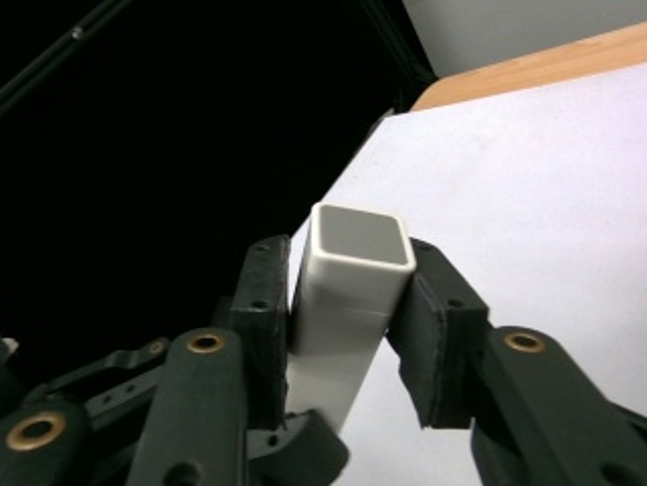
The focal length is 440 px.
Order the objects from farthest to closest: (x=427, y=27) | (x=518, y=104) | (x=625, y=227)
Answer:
(x=427, y=27), (x=518, y=104), (x=625, y=227)

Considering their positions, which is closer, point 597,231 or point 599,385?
point 599,385

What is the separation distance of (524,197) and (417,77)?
1.254 meters

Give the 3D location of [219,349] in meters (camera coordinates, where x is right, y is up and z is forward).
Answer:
(-0.016, -0.016, 0.067)

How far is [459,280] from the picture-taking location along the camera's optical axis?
8.4 cm

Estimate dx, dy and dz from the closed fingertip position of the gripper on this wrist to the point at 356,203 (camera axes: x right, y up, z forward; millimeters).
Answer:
(32, 48, 357)

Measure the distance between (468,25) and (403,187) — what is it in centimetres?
131.4

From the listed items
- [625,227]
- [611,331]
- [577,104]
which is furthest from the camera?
[577,104]

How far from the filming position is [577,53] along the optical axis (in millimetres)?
435

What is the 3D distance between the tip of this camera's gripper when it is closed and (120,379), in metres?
0.101

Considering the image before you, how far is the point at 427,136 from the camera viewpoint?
470 millimetres

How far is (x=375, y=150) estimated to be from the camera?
20.65 inches

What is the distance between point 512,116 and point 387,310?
0.368 meters

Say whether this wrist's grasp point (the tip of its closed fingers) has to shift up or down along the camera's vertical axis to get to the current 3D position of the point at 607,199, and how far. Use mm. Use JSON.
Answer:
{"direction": "up", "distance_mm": 33}

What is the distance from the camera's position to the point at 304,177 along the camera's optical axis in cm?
136.7

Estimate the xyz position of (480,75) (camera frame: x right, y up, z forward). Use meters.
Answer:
(0.185, 0.198, 0.529)

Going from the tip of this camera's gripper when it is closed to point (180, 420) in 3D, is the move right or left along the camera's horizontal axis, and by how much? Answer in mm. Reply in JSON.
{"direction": "left", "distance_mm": 21}

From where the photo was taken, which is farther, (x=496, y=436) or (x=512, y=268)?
(x=512, y=268)

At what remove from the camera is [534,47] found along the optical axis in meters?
1.427

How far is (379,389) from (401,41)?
4.404 feet

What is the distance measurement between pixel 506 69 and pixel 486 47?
45.99 inches

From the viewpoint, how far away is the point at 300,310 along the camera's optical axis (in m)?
0.090

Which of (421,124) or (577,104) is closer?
(577,104)

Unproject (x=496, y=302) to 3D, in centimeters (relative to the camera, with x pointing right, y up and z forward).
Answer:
(10.7, -3.7, 27.7)

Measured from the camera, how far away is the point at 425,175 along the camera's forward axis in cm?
42.3

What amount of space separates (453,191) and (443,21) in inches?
54.31

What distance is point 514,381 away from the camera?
0.061 metres
